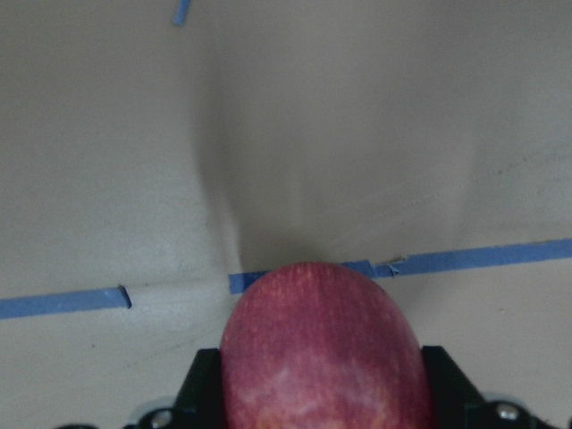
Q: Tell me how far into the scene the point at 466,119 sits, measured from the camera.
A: 5.9in
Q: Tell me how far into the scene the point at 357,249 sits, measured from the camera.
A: 6.7in
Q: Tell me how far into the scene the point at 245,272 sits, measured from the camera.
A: 6.8in
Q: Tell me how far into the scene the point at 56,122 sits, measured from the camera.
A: 5.6in
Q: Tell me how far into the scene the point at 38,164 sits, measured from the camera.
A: 5.9in
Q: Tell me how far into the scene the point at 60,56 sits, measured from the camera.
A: 5.3in
